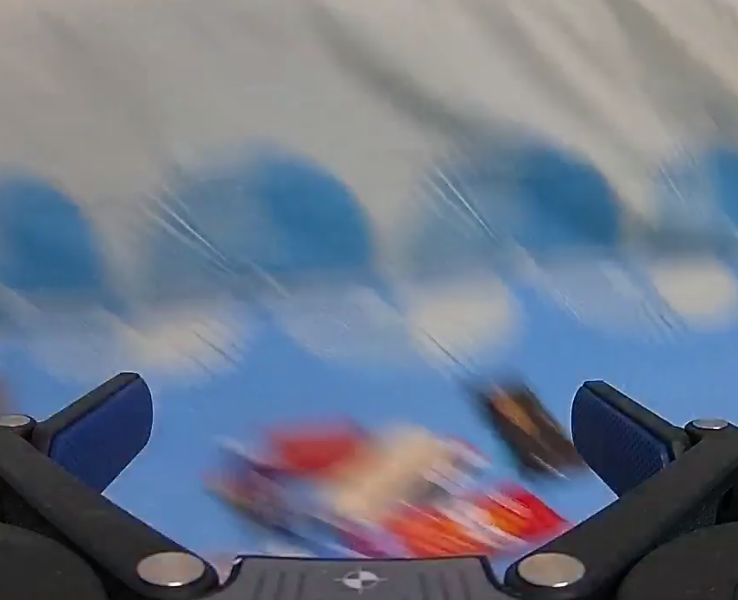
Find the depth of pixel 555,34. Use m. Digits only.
0.713
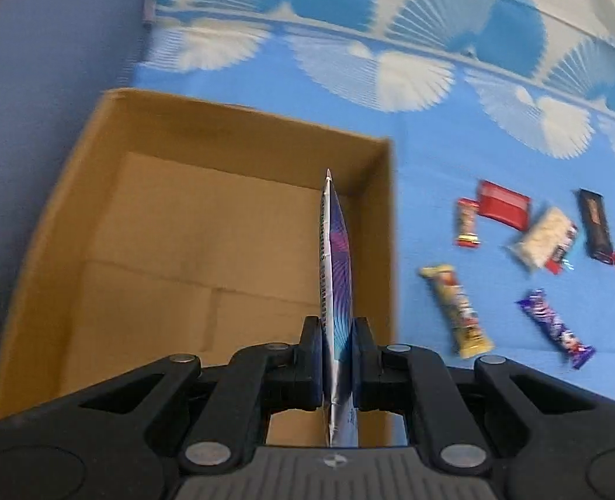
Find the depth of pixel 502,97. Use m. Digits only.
0.650
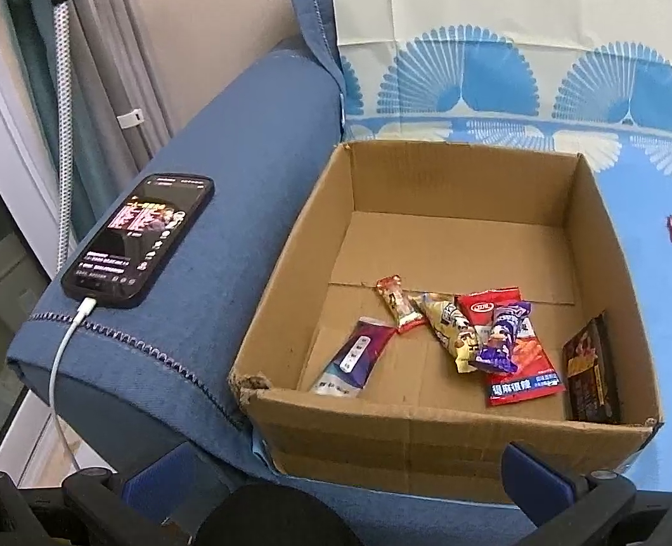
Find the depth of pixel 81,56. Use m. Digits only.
0.726
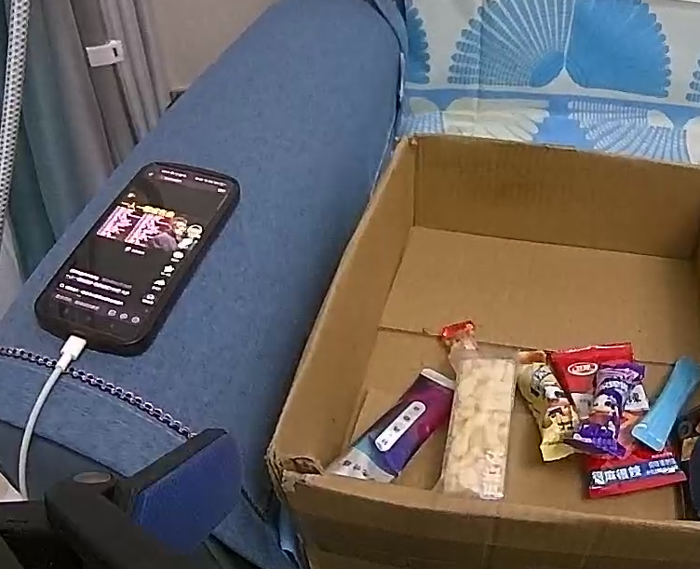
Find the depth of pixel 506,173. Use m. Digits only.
0.591
